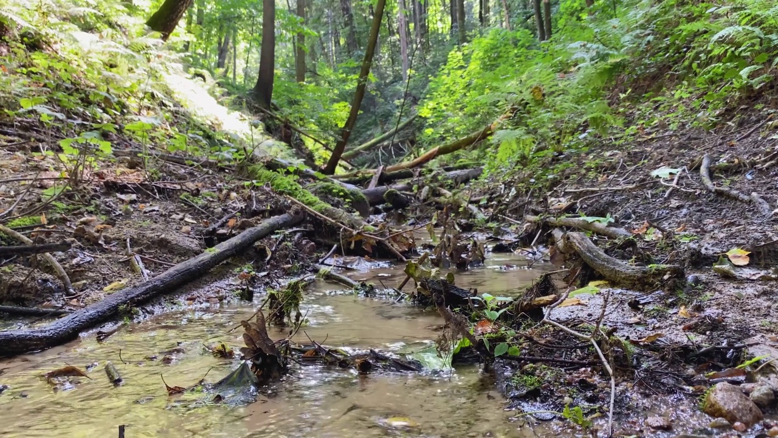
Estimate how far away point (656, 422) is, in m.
1.817
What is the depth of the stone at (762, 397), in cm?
182.4
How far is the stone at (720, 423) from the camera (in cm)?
176.0
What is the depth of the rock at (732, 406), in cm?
180.7
